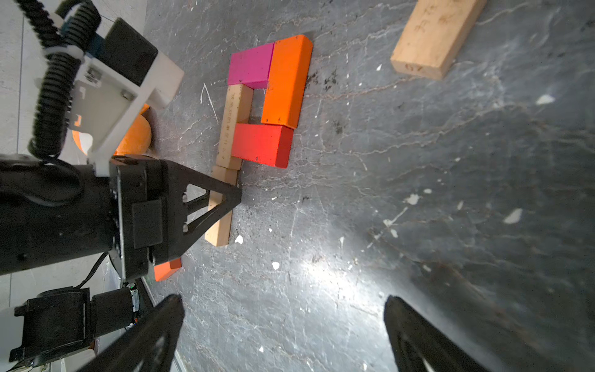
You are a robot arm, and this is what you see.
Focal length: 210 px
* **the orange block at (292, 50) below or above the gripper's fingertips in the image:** above
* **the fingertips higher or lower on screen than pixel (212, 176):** lower
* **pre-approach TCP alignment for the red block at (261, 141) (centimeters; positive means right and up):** [-2.3, 4.1]
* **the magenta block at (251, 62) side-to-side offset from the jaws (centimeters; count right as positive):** -3.4
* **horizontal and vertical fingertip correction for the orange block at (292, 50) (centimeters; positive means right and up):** [0.3, 10.3]
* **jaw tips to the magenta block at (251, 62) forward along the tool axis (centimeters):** 15.2
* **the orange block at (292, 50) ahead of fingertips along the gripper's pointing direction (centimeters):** 12.0
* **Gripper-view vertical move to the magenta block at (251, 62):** up
